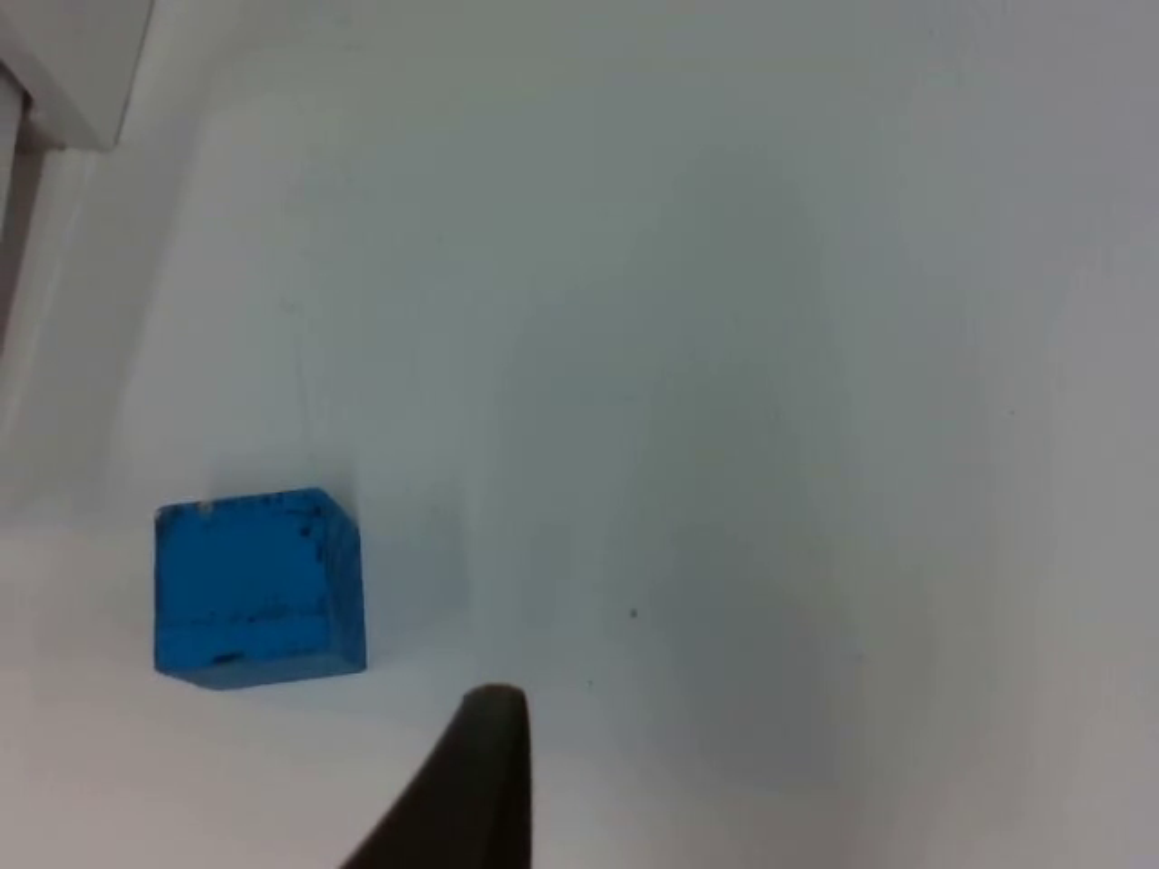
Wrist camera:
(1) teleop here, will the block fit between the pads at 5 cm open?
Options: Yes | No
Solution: No
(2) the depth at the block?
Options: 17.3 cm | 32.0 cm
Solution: 32.0 cm
